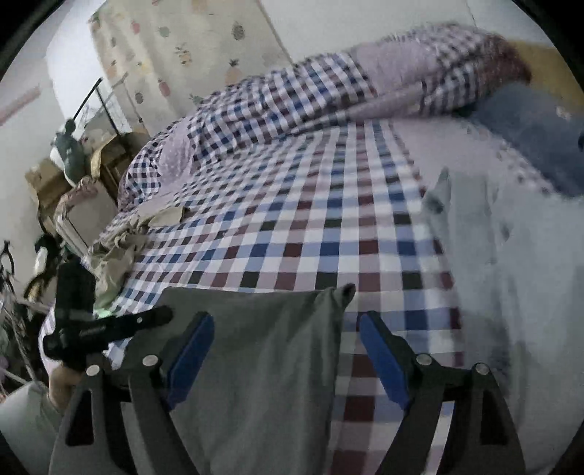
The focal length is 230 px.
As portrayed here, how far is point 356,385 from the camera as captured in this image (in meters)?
0.162

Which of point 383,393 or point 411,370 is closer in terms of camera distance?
point 411,370

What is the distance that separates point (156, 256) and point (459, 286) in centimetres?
52.6

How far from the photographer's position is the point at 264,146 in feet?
2.125

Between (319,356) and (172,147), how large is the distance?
2.941 feet

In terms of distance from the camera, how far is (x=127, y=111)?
1068 mm

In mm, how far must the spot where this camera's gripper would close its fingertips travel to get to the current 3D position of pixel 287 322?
72

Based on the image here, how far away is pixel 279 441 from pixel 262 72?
1319 mm

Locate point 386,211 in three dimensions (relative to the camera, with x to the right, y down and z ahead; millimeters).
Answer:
(140, -60, 296)

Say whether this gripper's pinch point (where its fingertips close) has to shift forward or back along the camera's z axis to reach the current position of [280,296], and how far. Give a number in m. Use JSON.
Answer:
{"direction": "forward", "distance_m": 0.087}

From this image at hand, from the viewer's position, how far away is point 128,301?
35.7 centimetres

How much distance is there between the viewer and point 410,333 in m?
0.184

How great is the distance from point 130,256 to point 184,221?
168 mm

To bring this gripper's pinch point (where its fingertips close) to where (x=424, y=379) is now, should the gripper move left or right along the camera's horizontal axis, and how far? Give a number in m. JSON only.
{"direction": "right", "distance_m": 0.045}

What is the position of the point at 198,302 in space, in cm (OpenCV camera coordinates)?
(-10.4, 5.6, 24.0)

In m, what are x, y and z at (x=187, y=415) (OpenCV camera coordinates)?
(-0.094, 0.150, 0.152)

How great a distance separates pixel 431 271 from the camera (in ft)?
0.718

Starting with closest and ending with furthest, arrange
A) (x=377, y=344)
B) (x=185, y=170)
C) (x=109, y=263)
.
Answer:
(x=377, y=344)
(x=109, y=263)
(x=185, y=170)

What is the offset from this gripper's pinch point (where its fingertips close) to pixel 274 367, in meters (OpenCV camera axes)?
(-0.013, 0.060, 0.043)

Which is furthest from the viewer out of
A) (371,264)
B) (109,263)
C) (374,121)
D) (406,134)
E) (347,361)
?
(374,121)

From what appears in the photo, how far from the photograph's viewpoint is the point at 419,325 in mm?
185

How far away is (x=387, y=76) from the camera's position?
44.3cm

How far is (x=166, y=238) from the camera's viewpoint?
1.567 feet

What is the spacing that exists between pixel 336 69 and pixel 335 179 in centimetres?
42.4

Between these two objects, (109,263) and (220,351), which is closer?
(220,351)

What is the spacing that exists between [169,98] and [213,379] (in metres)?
1.532
